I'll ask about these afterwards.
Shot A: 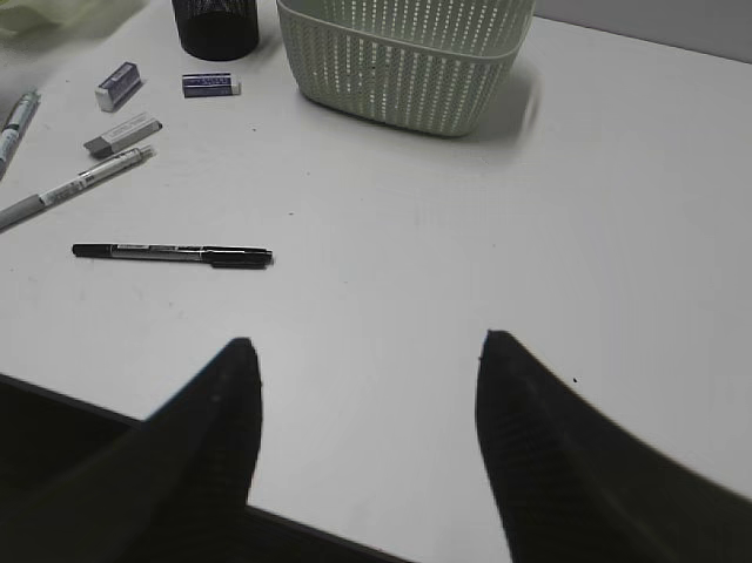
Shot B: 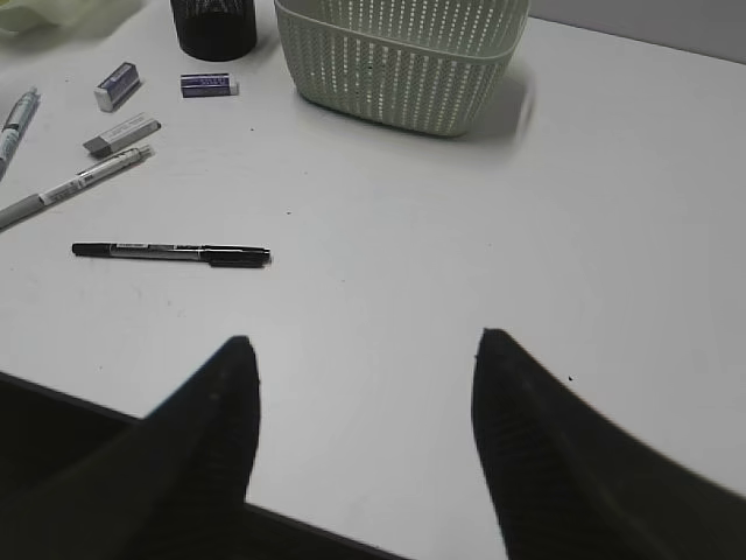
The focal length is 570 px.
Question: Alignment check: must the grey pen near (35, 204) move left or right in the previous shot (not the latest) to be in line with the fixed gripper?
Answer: Right.

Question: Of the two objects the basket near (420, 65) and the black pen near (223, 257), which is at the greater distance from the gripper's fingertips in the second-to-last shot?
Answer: The basket.

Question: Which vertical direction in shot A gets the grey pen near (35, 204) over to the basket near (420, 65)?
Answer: Up.

